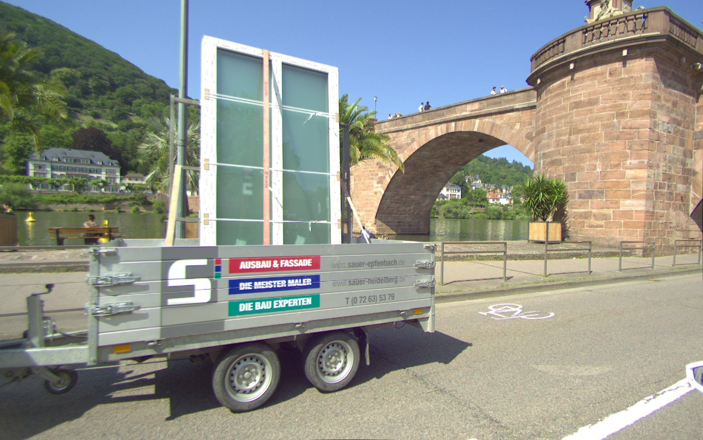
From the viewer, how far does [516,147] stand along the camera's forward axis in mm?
24815

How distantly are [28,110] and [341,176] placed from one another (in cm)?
1291

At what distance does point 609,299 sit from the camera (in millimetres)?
7086

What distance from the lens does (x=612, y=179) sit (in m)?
15.6

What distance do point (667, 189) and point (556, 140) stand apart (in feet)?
16.8

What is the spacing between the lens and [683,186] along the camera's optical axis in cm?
1711

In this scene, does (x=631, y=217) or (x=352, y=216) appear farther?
(x=631, y=217)

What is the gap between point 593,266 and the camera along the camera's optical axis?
1102cm

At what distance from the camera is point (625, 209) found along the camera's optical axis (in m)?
15.3

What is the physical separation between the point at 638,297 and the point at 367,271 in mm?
7203

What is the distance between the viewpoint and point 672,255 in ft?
49.1

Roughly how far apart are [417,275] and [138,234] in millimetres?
2844

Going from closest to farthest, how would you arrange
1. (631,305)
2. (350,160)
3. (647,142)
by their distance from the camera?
(350,160) → (631,305) → (647,142)

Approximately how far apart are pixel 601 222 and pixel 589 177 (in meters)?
1.97

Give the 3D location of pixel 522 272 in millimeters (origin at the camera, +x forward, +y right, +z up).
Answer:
(9221, 4310, -1234)

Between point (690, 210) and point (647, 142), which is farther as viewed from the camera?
point (690, 210)

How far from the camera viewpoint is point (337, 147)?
4.27 m

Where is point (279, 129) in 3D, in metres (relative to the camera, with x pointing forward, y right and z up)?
(3.86, -0.80, 0.96)

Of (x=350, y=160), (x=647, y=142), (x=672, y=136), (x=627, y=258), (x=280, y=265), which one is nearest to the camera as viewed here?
(x=280, y=265)

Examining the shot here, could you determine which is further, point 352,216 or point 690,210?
point 690,210

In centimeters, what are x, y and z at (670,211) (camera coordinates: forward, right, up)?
(1654, 1449, 51)

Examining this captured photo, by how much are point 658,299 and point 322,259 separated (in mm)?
7633

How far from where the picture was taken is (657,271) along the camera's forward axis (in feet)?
36.8
